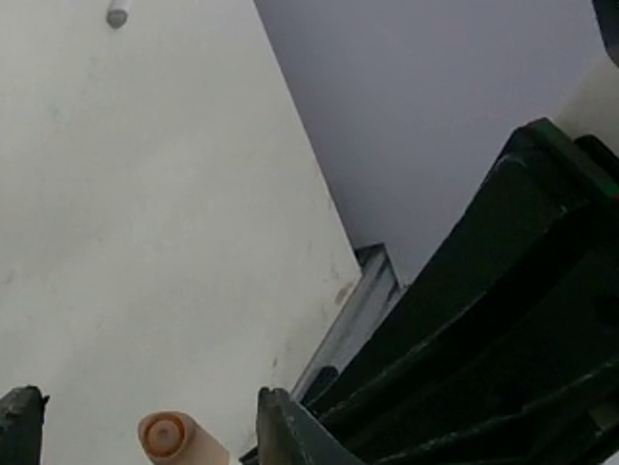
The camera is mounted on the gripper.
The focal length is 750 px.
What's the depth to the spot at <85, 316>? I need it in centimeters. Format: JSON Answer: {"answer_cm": 42.7}
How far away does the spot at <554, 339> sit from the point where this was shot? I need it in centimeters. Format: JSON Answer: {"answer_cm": 18.7}
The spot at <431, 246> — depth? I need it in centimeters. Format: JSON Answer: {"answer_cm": 79.9}
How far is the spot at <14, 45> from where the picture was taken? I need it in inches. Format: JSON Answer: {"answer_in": 16.5}
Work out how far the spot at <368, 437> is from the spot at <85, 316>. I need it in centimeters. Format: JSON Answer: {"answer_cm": 27.2}
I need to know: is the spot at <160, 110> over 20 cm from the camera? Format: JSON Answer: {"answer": true}
